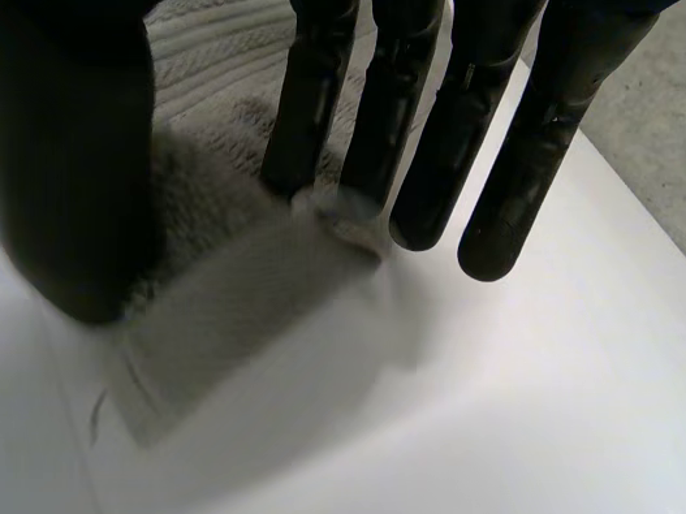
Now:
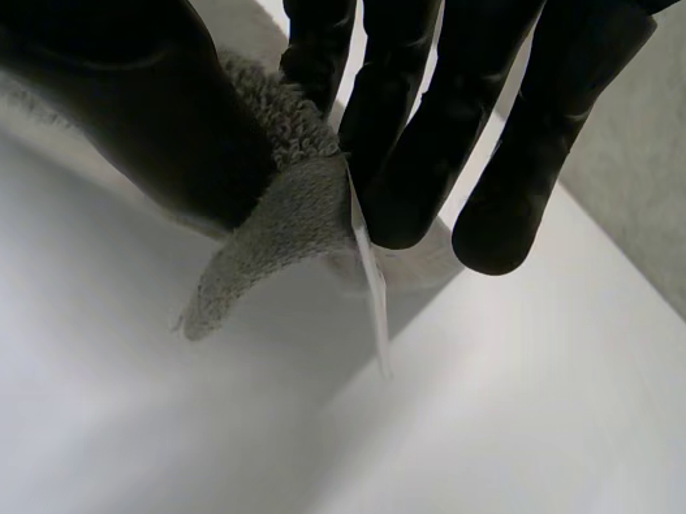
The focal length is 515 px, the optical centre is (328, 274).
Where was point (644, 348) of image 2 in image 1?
out of view
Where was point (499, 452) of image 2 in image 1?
out of view
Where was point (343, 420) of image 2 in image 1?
out of view
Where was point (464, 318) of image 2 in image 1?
out of view
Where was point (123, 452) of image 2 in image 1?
out of view
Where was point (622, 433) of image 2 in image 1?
out of view
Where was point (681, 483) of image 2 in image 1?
out of view
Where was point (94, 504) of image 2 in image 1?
out of view
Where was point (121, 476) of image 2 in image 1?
out of view
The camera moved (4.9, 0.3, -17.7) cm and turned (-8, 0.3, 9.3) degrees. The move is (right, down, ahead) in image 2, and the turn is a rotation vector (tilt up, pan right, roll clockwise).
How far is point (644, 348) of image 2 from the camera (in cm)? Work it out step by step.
In image 1: out of view, so can't triangulate
Estimated depth ≈ 50.3 cm
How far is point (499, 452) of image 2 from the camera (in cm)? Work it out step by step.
In image 1: out of view, so can't triangulate
Estimated depth ≈ 32.8 cm
